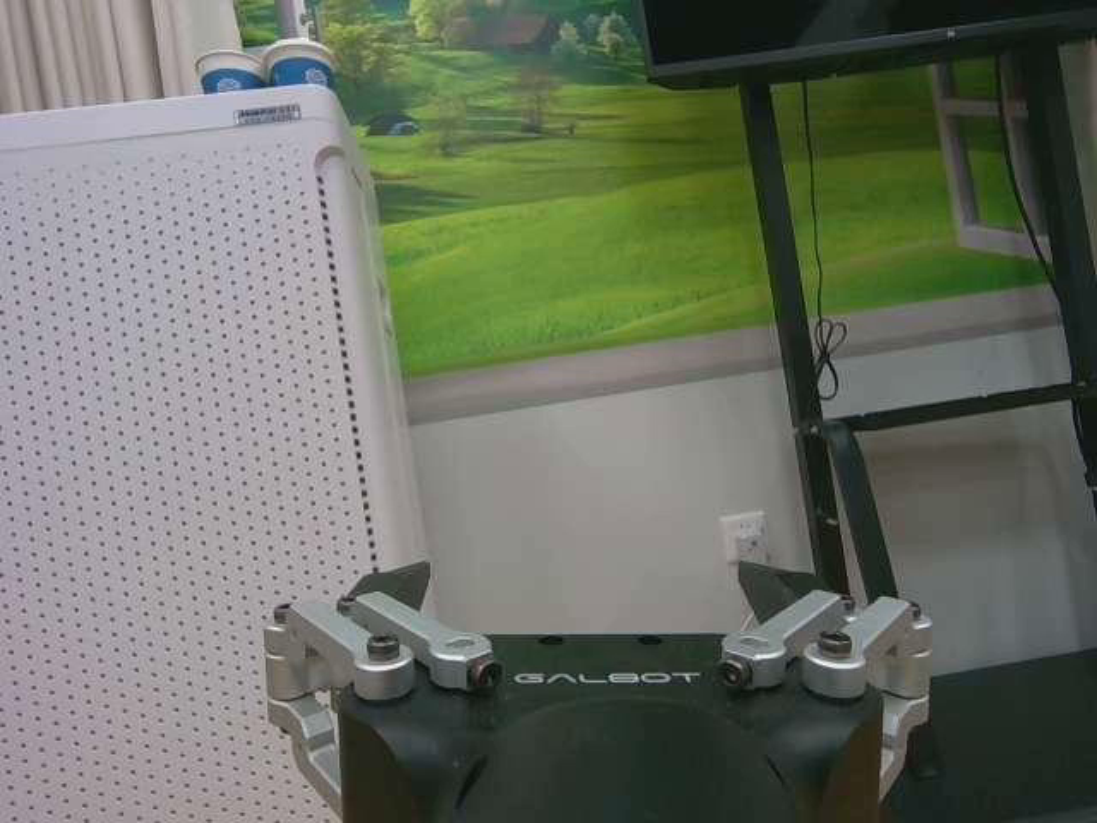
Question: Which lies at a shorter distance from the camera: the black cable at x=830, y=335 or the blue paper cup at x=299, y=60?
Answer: Of the black cable at x=830, y=335 and the blue paper cup at x=299, y=60, the lower depth value goes to the blue paper cup.

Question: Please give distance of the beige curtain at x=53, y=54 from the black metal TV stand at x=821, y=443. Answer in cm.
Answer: From the beige curtain at x=53, y=54 to the black metal TV stand at x=821, y=443 it is 139.0 centimetres.

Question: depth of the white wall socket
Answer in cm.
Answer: The distance between the lens and the white wall socket is 125.3 centimetres.

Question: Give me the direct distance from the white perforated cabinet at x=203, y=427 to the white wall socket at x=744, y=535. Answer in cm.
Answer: The segment joining the white perforated cabinet at x=203, y=427 and the white wall socket at x=744, y=535 has a length of 92.7 centimetres.

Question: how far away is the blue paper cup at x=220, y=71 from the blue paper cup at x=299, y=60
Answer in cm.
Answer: Taking depth into account, the blue paper cup at x=299, y=60 and the blue paper cup at x=220, y=71 are 10.1 centimetres apart.

